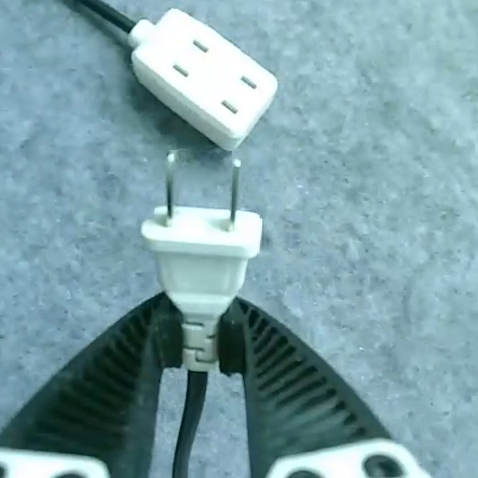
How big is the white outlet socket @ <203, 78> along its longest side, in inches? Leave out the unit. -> 2.2
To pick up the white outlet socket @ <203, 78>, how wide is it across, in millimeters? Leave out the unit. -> 32
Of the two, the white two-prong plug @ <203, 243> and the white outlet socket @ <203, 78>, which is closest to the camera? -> white two-prong plug
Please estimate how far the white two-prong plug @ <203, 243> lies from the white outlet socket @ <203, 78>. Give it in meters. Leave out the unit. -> 0.083
